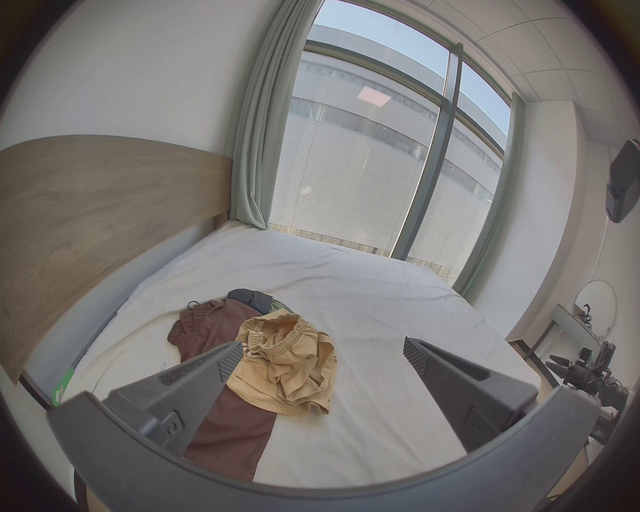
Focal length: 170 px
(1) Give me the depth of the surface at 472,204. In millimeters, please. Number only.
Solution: 1454
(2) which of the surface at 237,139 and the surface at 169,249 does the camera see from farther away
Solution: surface at 237,139
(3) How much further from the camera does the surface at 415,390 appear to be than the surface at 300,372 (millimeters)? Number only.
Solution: 53
